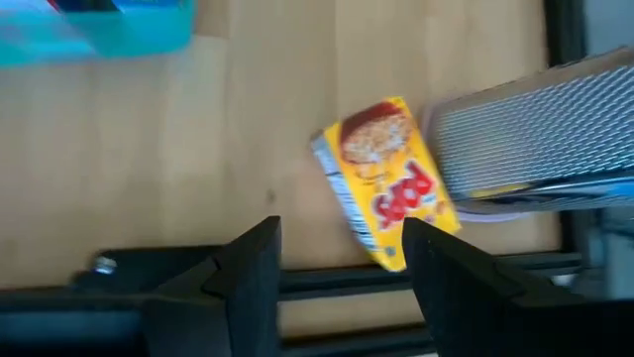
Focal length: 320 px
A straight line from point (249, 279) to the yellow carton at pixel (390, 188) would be 19.2 cm long.
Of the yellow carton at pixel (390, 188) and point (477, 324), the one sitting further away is the yellow carton at pixel (390, 188).
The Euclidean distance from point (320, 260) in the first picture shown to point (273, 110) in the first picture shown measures 13.2 cm.
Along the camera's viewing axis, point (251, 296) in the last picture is 7.2 cm out.
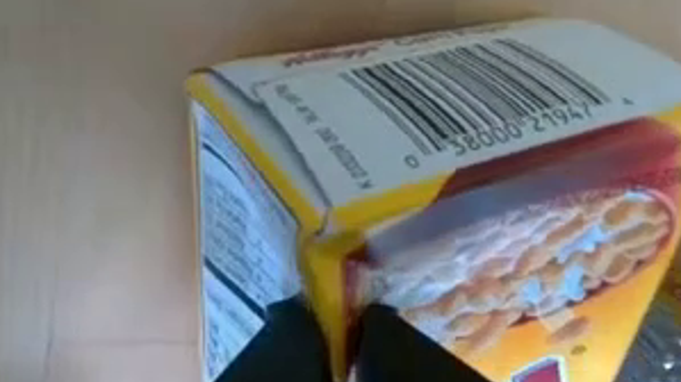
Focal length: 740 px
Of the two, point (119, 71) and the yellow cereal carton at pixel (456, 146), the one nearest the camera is the yellow cereal carton at pixel (456, 146).
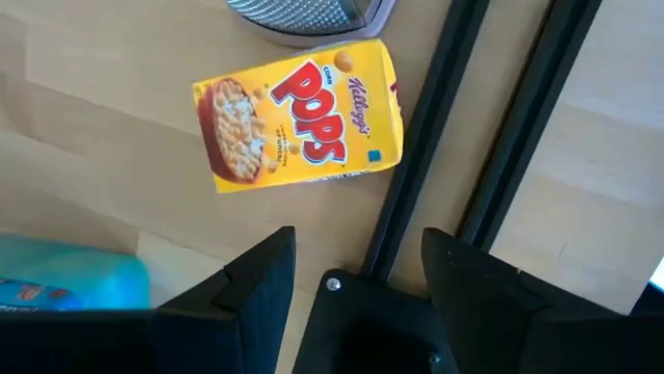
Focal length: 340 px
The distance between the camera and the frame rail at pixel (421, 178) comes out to 22.2 cm.
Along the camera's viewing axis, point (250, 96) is 20.4 cm out.
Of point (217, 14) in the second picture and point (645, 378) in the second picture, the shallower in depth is point (217, 14) in the second picture.
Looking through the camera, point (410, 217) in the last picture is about 23.0 cm away.
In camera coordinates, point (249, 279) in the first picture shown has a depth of 7.1 cm.
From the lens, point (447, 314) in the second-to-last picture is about 11.0 cm away.
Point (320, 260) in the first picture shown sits 27.2 cm from the camera.
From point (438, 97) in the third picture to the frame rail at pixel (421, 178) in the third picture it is 5.3 cm.
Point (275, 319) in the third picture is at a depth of 8.2 cm.
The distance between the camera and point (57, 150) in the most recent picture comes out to 29.1 cm.
